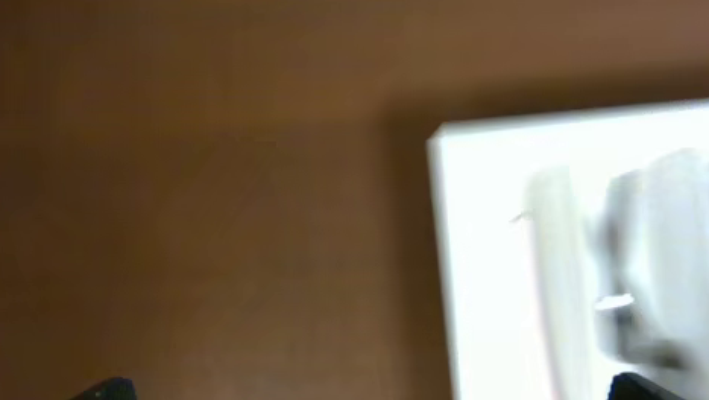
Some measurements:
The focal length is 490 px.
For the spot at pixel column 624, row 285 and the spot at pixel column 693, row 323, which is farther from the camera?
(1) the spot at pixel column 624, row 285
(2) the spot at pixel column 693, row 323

(1)

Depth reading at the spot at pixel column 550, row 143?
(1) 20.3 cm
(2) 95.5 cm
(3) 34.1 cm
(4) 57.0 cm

(3)

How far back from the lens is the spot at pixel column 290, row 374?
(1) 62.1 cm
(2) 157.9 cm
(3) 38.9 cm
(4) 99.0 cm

(3)

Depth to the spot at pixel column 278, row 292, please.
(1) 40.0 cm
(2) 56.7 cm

(1)

